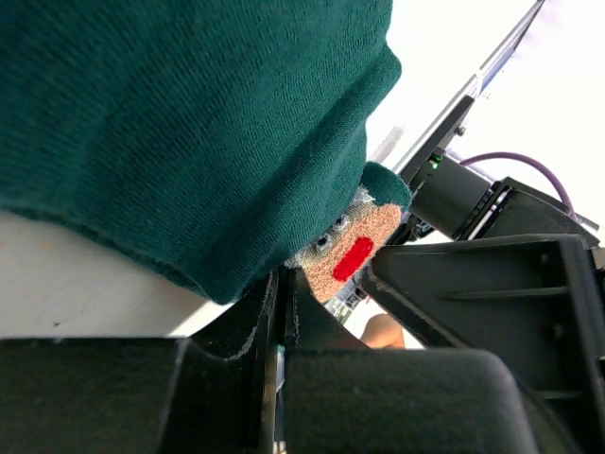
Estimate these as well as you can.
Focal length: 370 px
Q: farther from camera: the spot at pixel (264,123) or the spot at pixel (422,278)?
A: The spot at pixel (422,278).
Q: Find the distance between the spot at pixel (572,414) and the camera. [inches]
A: 5.5 inches.
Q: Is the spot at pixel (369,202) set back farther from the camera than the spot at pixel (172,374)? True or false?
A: True.
